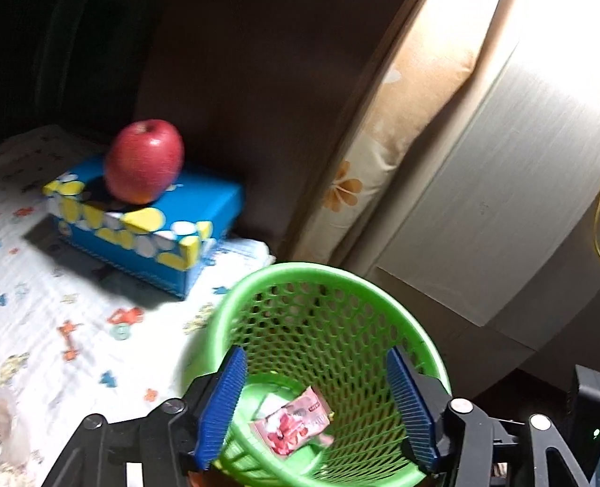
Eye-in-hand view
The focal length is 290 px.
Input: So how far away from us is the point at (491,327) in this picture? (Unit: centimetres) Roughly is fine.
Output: 69cm
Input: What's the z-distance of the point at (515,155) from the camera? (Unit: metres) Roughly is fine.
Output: 0.45m
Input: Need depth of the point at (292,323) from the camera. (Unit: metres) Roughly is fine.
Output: 0.39m
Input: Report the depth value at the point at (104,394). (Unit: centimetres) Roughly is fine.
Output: 19cm
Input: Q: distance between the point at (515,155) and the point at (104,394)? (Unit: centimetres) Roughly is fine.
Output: 73cm
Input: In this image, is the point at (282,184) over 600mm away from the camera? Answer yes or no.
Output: No
